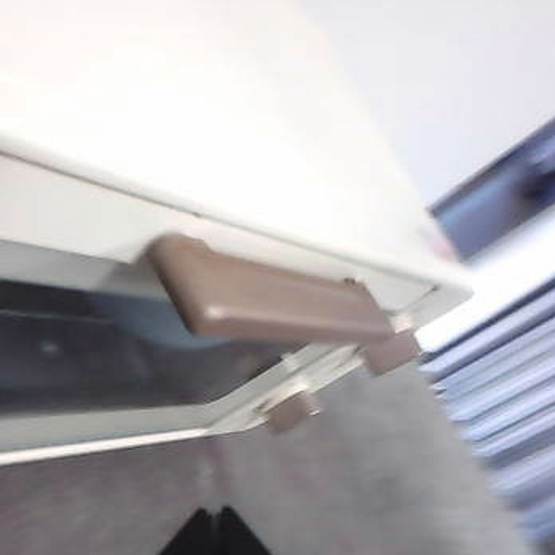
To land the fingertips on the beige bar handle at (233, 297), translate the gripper 0.1in to the right, 0.6in up and 3.4in forward.
